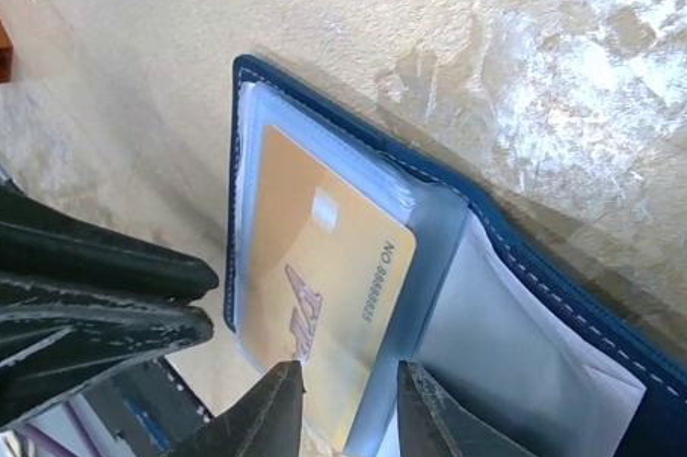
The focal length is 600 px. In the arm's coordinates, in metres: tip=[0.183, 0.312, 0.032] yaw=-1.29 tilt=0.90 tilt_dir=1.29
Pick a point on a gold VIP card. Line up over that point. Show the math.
Gold VIP card: pixel (328, 260)
Where the gripper would land: (366, 364)
Offset right in the image ≈ -0.014 m
Offset up in the image ≈ 0.025 m
Image right, in the arm's axes = (cos(yaw), sin(yaw)) = (cos(-1.29), sin(-1.29)) = (0.277, -0.961)
Image up, in the arm's axes = (-sin(yaw), cos(yaw)) = (0.961, 0.277)
Move = offset right · image right + offset up · image up = -0.014 · (0.277, -0.961) + 0.025 · (0.961, 0.277) = (0.020, 0.020) m
New position = tip + move = (0.183, 0.312) + (0.020, 0.020) = (0.203, 0.332) m
Distance to move = √(0.020² + 0.020²) = 0.028 m
Lined up before moving (within 0.02 m)? 0.028 ≥ 0.02, so no
